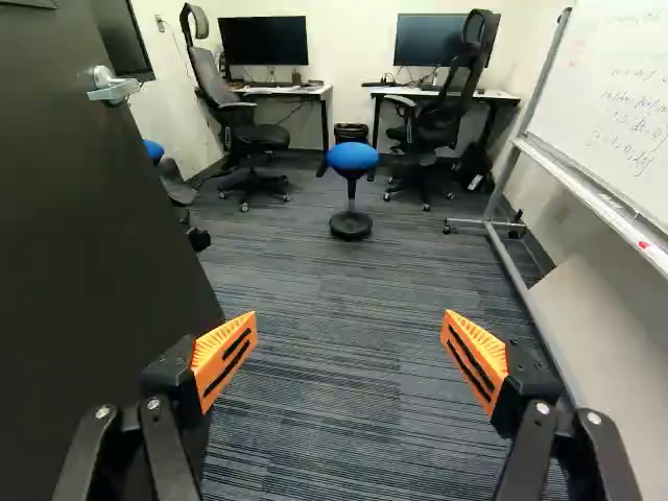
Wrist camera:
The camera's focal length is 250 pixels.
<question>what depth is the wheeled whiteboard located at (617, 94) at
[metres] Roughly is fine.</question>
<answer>0.81 metres</answer>
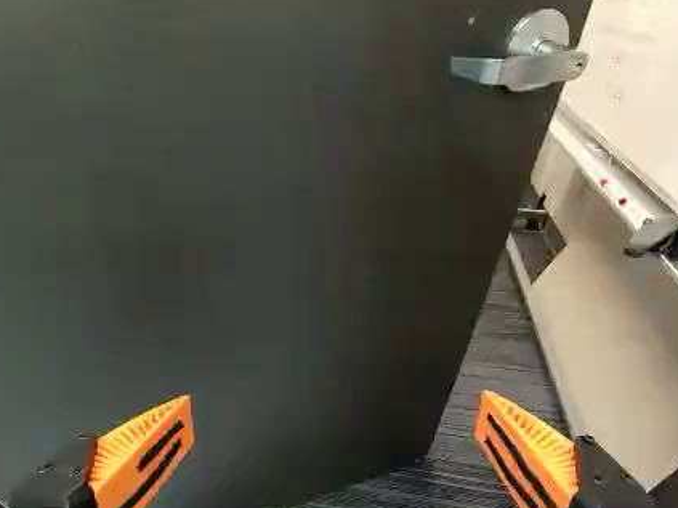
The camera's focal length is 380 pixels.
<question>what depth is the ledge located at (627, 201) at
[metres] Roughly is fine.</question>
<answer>0.94 metres</answer>
